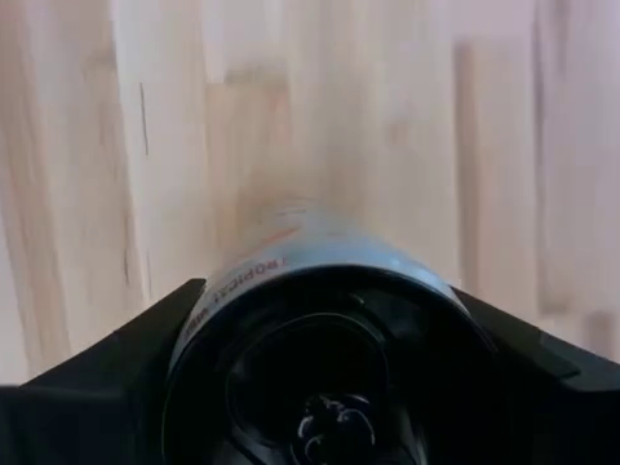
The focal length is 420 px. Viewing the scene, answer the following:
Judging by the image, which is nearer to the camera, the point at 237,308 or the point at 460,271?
the point at 237,308

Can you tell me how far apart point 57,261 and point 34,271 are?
15 millimetres

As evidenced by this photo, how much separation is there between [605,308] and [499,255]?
0.229ft

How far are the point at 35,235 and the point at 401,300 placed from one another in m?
0.223

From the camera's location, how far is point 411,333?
0.075 metres

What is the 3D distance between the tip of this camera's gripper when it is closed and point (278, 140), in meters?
0.135

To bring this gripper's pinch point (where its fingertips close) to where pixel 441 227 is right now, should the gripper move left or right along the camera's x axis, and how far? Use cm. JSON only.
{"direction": "right", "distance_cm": 6.9}

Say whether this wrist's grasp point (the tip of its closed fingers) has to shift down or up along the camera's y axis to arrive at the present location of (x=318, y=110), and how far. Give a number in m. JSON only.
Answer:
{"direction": "up", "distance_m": 0.083}

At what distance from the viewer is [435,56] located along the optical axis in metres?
0.225

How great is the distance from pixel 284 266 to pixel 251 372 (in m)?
0.018

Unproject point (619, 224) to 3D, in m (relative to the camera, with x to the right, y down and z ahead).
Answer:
(0.172, -0.005, 0.243)

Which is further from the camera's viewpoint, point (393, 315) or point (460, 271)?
point (460, 271)

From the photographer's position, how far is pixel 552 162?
0.775ft

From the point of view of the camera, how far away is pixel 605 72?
23.2 cm

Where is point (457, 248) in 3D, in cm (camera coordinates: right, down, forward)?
(8.2, 0.9, 23.8)

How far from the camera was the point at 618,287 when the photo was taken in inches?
9.73

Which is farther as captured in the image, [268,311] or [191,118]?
[191,118]

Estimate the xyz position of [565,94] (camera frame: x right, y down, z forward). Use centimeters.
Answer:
(13.7, -7.4, 23.2)

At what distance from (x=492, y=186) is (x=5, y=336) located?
285 millimetres

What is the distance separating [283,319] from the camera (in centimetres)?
7.0

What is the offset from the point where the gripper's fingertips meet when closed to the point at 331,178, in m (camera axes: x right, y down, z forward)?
(0.008, -0.047, 0.119)

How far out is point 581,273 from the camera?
0.803ft

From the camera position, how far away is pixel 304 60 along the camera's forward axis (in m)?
0.221

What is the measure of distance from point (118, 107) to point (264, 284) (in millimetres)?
191

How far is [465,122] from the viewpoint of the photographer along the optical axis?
23.1 centimetres

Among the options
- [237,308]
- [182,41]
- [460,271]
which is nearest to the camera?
[237,308]

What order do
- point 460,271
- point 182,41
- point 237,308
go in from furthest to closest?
point 460,271, point 182,41, point 237,308
